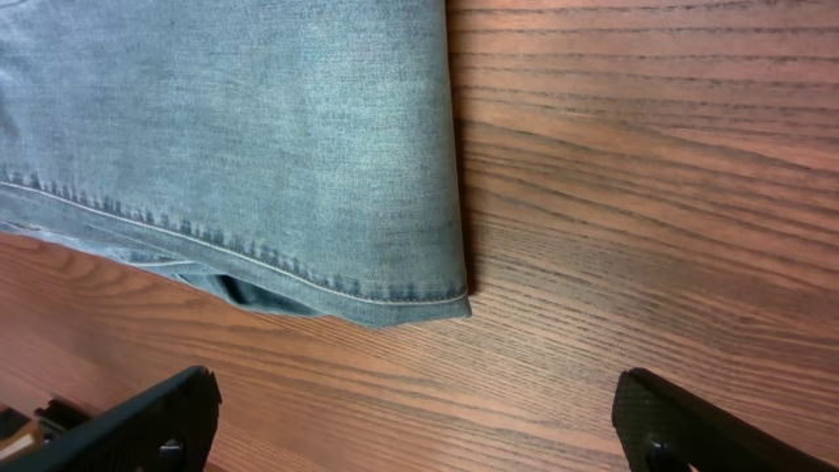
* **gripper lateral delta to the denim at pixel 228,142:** left 10.5 cm
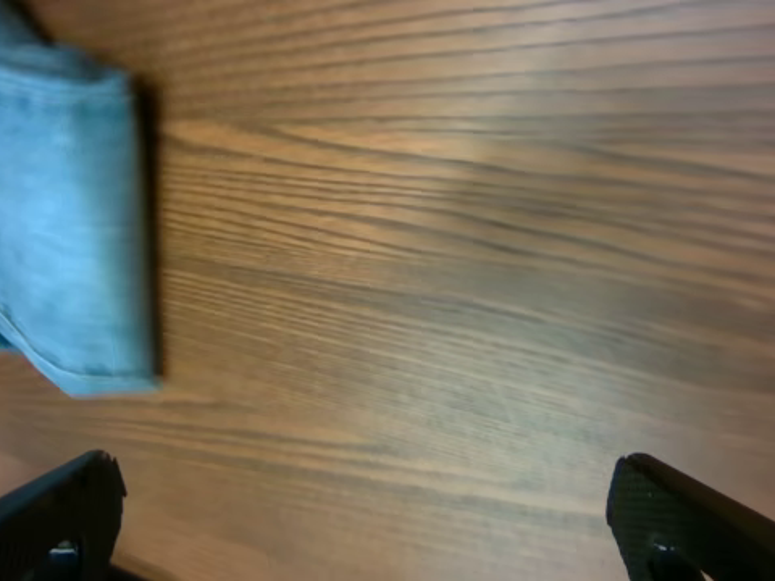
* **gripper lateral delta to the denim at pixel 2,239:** left 20.8 cm
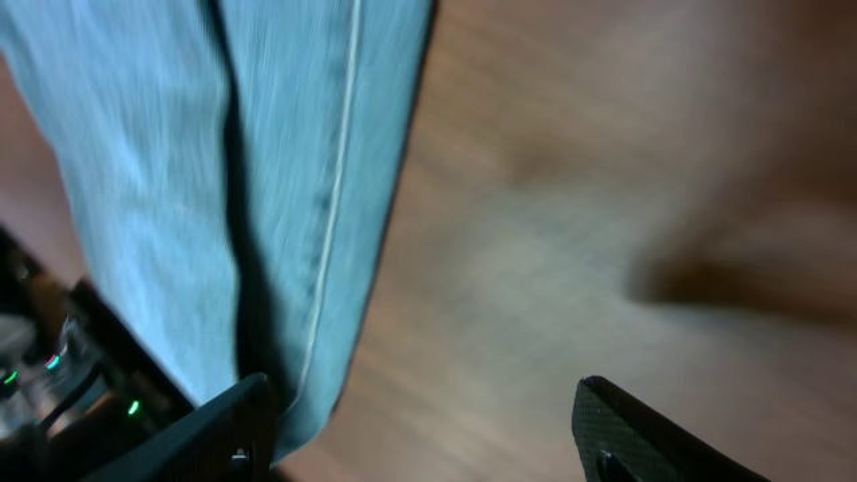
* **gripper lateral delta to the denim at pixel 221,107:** left 7.7 cm
